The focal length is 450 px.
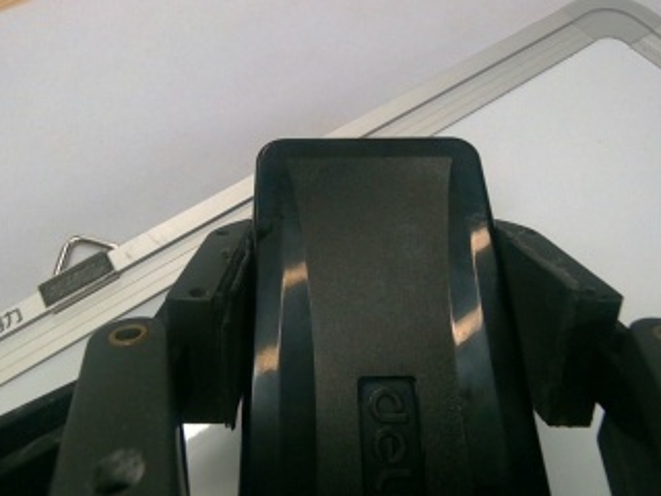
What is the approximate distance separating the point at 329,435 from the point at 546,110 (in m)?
0.125

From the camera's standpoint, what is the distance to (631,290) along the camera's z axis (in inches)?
4.48

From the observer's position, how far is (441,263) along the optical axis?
7.7 cm

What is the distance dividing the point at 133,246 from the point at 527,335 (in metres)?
0.093

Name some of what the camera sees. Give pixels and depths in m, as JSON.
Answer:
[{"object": "black eraser", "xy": [370, 269], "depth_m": 0.076}]

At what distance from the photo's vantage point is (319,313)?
72 millimetres

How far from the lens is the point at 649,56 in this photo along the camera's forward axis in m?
0.149

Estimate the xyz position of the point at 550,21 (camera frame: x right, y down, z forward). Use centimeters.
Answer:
(7.8, -8.0, 15.9)

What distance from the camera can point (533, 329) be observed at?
70mm

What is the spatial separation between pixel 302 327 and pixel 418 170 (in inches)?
1.50

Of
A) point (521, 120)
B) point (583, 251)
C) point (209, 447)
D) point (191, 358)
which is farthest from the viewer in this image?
point (521, 120)

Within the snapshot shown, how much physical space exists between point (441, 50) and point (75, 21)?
0.143m

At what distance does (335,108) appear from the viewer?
149 millimetres

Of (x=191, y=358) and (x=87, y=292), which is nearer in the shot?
(x=191, y=358)

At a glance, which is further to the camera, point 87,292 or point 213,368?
point 87,292

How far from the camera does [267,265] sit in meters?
0.075

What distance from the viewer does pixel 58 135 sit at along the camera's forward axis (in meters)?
0.146

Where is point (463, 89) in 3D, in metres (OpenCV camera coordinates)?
(0.043, -0.051, 0.145)
